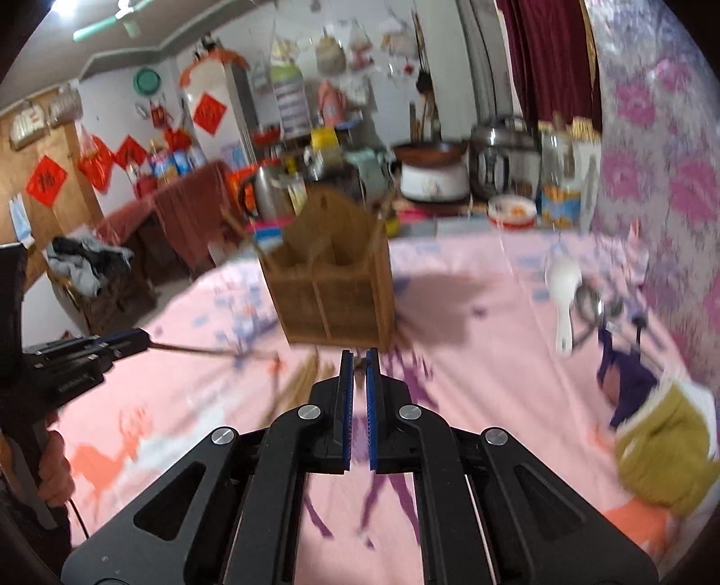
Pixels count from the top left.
Which has the larger distance to the camera, pixel [558, 364] or the white spoon located at [564, 297]?
The white spoon located at [564, 297]
Tell me the distance from the viewpoint to pixel [407, 87].
Around 178.4 centimeters
Give me the depth of pixel [312, 425].
Around 7.4 centimeters
Is it more than 80 centimeters from the camera to pixel [130, 235]? True or false?
True
Farther one, pixel [534, 403] or pixel [259, 82]?
Pixel [259, 82]
